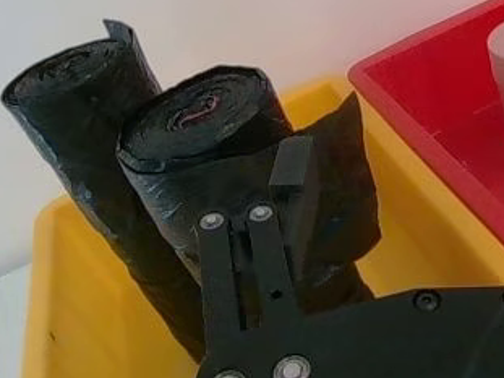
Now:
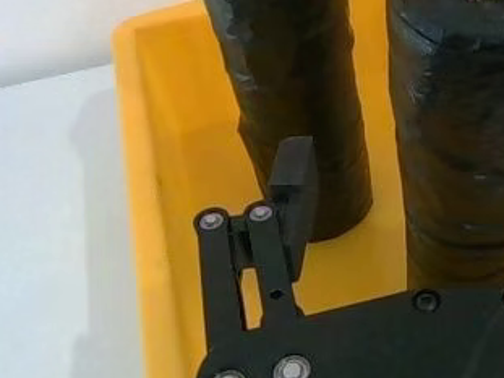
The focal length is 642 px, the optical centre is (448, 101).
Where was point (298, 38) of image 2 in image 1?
[133, 186]
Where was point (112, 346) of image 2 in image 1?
out of view
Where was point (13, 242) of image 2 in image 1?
out of view
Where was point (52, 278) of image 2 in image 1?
out of view
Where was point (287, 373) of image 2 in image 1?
on the gripper
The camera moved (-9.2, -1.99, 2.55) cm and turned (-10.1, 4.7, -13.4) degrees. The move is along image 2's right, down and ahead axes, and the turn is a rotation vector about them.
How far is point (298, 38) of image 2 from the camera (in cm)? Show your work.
In image 1: (133, 186)
Lens distortion: small
With the camera's turn undone = (133, 186) rotated by (10.1, -4.7, 13.4) degrees = (66, -11)
Disparity in x = 66 − 298 = -232 px
Pixels from centre = 66 − 448 = -382 px
Depth = (focal length × move right − pixels from centre × move ahead) / disparity = (642 × (-9.2) − (-382) × 2.55) / (-232) = (-5906.4 − (-974.1)) / (-232) = -4932.3 / (-232) = 21.3 cm
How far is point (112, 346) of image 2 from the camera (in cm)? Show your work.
In image 1: out of view, so can't triangulate
Estimated depth ≈ 25.6 cm
